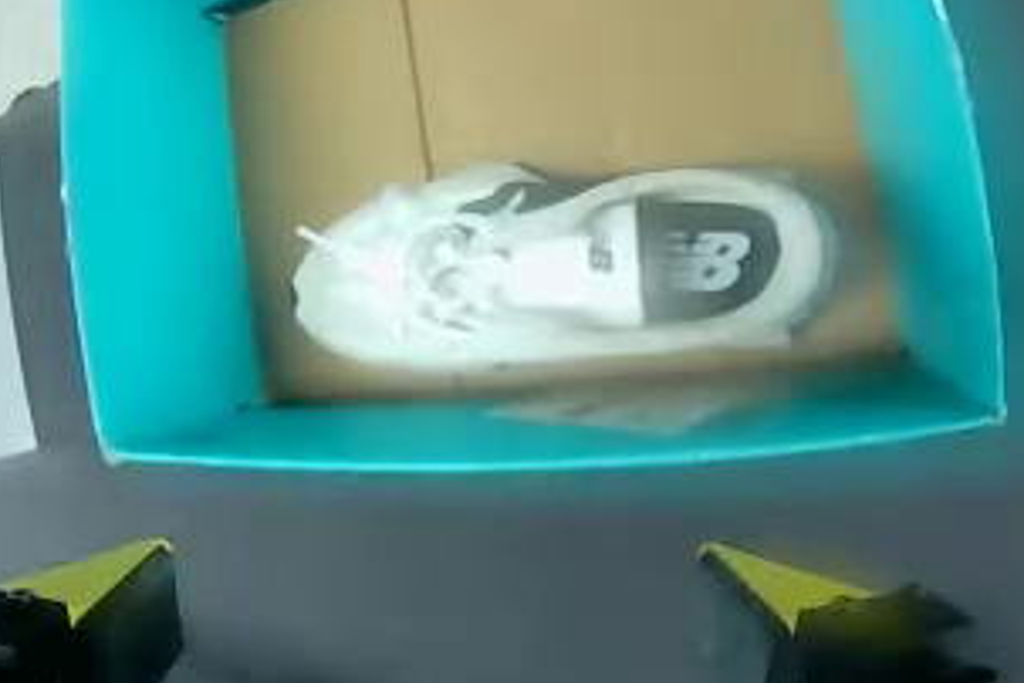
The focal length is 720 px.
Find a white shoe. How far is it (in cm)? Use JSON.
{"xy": [491, 265], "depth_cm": 32.7}
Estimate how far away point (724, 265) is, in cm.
32.4
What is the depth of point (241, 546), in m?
0.50
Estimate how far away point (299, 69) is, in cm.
45.0
